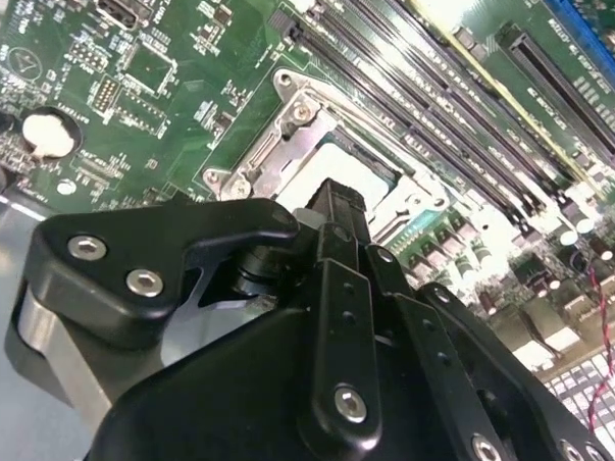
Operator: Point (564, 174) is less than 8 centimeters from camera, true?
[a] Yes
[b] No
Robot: b
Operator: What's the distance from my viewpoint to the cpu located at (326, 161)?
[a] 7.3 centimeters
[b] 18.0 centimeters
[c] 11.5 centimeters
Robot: b
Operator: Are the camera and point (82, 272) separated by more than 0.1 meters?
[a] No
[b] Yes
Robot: a
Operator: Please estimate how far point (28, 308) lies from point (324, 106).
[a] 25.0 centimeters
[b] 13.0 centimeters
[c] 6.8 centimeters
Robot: b
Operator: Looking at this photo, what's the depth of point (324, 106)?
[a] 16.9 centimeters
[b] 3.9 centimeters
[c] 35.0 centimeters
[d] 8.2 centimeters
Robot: a
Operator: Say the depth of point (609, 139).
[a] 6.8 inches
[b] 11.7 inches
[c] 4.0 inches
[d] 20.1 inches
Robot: a
